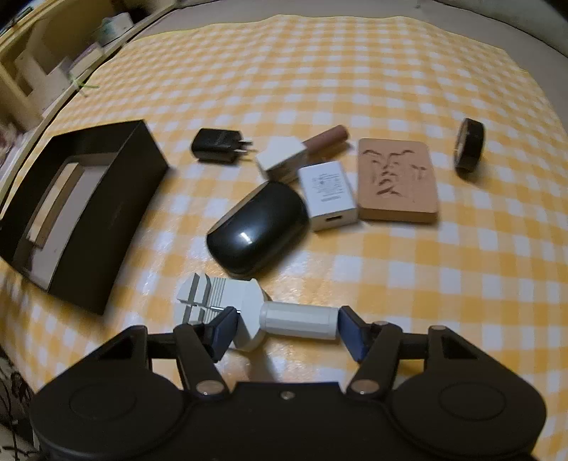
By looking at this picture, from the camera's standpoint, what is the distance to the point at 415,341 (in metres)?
0.083

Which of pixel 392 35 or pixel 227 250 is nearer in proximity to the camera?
pixel 227 250

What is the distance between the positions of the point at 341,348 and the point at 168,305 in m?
0.133

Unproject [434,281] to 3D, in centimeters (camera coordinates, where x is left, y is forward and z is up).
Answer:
(-10.3, 16.8, -2.6)

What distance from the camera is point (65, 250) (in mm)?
143

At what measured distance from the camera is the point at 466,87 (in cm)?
25.0

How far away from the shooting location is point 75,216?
9.57 inches

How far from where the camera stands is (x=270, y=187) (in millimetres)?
193

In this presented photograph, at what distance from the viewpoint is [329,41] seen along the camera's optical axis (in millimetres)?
338

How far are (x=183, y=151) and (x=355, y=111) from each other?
193mm

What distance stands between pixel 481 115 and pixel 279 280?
0.304m

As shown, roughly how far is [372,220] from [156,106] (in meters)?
0.350

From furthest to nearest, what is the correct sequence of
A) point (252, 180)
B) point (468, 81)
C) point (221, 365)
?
point (468, 81)
point (252, 180)
point (221, 365)

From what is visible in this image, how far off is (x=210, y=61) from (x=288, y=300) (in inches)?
16.77

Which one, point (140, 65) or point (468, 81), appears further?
point (140, 65)

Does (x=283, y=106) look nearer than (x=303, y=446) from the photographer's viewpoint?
No

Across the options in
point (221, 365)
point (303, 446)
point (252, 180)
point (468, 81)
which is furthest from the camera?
point (468, 81)

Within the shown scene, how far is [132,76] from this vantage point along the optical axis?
38.8 centimetres

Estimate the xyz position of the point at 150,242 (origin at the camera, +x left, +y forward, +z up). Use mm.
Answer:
(127, 217, 3)

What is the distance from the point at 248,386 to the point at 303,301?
0.123 m

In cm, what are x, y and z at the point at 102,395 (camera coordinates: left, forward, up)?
(4.4, 4.3, -3.6)

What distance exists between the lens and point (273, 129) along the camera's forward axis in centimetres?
25.4

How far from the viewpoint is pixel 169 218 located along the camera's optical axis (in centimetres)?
22.6
